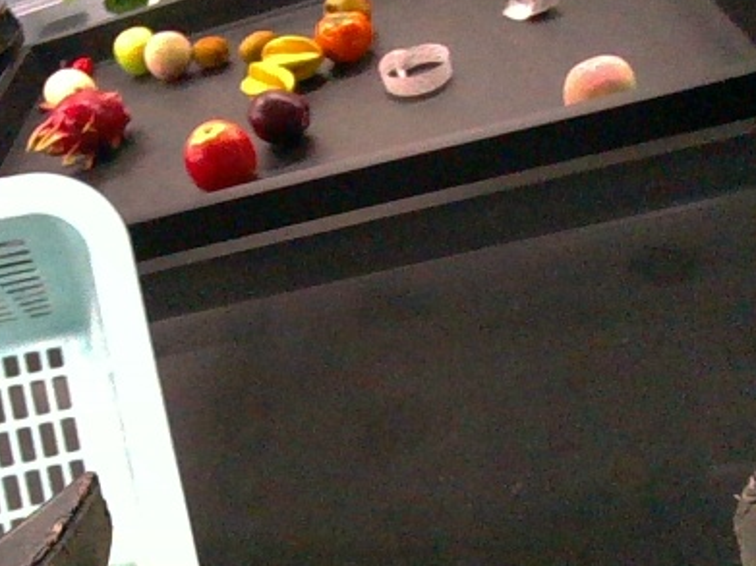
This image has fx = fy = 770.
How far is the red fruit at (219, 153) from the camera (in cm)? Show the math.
Physical size ~ 8.9 cm
Edge pixels: (186, 163), (251, 144)
Size in the image = sqrt((251 - 186)**2 + (163 - 144)**2) = 68 px
Distance from the camera = focal length * physical size / size in the image = 770 * 8.9 / 68 = 100.8 cm
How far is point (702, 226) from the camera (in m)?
0.738
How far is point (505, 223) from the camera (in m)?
0.780
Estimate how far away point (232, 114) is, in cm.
117.0
